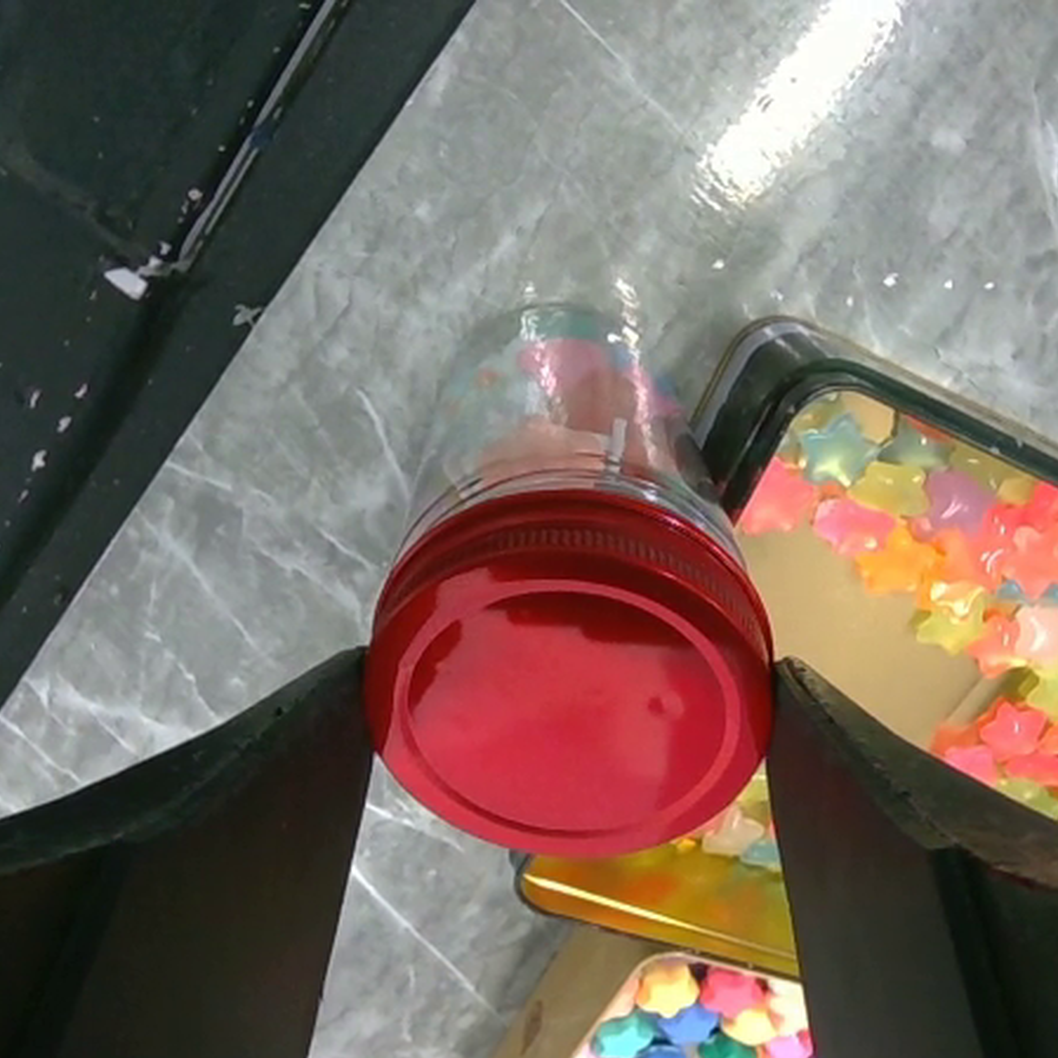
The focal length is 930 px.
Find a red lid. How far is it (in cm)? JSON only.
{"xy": [569, 660], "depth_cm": 13.7}
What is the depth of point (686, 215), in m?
0.23
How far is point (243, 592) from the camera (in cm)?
27.1
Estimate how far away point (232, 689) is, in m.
0.29
